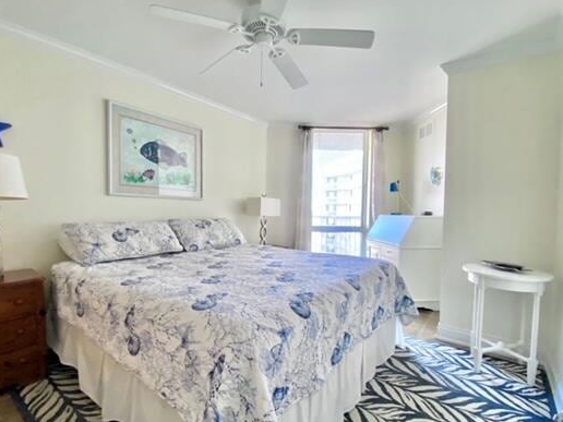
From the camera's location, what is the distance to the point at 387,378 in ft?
7.02

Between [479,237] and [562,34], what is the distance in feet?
5.11

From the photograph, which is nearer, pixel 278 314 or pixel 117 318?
pixel 278 314

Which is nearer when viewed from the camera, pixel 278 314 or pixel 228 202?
pixel 278 314

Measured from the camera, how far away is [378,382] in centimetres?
209

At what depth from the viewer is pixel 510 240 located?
2545 millimetres

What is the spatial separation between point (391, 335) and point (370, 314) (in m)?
0.59

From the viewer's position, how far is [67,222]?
2.49 metres

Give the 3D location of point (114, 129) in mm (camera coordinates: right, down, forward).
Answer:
(-1513, -729, 2799)

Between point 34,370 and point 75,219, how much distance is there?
116cm

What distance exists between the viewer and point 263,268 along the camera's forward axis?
2.16 m

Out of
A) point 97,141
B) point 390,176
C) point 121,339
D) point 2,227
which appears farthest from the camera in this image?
point 390,176

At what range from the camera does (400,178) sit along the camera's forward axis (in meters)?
4.84

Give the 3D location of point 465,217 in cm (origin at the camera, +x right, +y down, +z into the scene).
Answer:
(161, 7, 274)

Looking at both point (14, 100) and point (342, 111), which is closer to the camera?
point (14, 100)

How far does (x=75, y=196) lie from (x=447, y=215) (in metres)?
3.25

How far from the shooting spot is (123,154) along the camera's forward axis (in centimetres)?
288

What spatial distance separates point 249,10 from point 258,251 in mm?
1932

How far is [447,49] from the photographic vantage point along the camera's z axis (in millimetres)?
2579

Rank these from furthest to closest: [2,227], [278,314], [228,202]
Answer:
[228,202]
[2,227]
[278,314]

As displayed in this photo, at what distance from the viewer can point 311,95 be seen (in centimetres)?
362

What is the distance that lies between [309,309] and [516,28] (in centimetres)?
248

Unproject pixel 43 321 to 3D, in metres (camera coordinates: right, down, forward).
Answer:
(-1.61, 0.75, 2.01)
